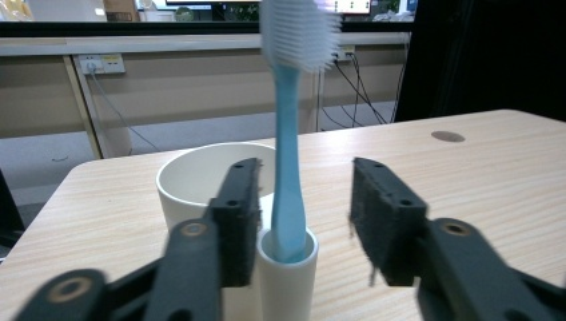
> Is there a narrow white holder tube in view? Answer in JSON.
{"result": true}
> Depth estimate for the white cup at column 194, row 186, please. (in centimetres) Answer in JSON.
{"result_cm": 18.5}
> The blue toothbrush — depth in centimetres? Answer in JSON.
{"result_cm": 8.1}
